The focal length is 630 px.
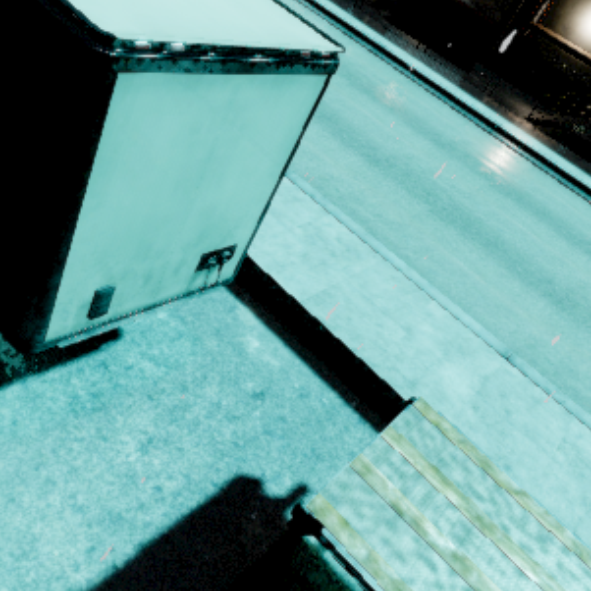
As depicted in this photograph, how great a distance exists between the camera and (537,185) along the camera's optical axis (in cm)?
1815

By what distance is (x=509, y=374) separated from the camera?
9637 millimetres

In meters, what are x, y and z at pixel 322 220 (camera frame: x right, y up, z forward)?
(0.46, 1.29, 10.71)

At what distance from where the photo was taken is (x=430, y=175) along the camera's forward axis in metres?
15.2

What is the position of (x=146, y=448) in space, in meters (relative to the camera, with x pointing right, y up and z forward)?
(-1.55, -1.57, 6.54)

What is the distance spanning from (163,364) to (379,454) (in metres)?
3.04

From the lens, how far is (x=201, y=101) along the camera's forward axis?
463cm

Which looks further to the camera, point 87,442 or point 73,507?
point 87,442

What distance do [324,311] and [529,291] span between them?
5.77 metres

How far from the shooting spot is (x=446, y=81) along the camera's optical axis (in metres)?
21.9

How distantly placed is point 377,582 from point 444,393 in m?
4.28

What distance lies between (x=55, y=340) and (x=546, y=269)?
11.4m

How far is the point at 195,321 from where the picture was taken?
27.1 ft

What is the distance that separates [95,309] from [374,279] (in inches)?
214

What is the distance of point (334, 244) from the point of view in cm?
1030

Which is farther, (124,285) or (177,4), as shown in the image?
(124,285)

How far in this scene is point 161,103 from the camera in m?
4.35

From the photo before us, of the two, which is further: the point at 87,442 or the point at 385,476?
the point at 87,442

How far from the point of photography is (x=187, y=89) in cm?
444

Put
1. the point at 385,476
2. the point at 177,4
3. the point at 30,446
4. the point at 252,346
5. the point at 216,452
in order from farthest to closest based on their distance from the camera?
the point at 252,346 → the point at 216,452 → the point at 30,446 → the point at 385,476 → the point at 177,4

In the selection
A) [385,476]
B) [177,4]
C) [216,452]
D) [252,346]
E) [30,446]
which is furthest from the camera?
[252,346]

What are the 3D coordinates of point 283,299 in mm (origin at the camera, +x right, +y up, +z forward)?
(-172, -39, 8866)

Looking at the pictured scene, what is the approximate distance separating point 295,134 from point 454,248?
7539 millimetres
